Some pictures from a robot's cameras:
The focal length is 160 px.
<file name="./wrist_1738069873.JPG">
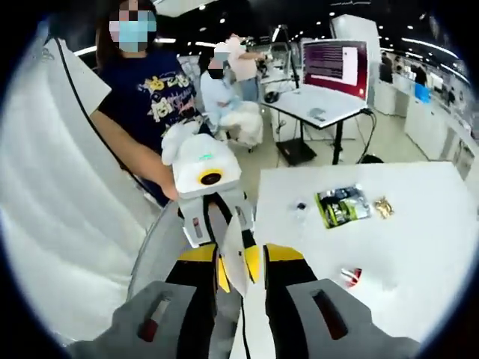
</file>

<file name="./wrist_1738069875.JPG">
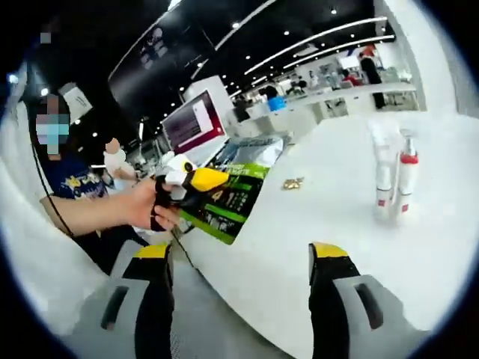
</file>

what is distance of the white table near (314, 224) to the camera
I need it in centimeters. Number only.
31.1
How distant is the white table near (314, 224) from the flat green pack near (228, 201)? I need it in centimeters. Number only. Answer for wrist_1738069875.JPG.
23.3
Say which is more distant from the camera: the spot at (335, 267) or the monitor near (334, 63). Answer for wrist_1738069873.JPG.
monitor near (334, 63)
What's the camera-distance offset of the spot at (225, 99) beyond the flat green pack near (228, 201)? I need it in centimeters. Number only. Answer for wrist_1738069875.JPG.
415.5
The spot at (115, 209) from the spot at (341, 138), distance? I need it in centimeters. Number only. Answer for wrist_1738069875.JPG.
83.9
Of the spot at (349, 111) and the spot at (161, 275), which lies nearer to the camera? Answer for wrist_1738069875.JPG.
spot at (161, 275)
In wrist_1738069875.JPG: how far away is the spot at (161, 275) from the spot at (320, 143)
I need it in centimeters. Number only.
77.0
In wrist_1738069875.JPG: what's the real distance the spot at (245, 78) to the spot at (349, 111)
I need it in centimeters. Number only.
415.1
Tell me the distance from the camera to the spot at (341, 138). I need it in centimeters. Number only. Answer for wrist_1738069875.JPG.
61.3
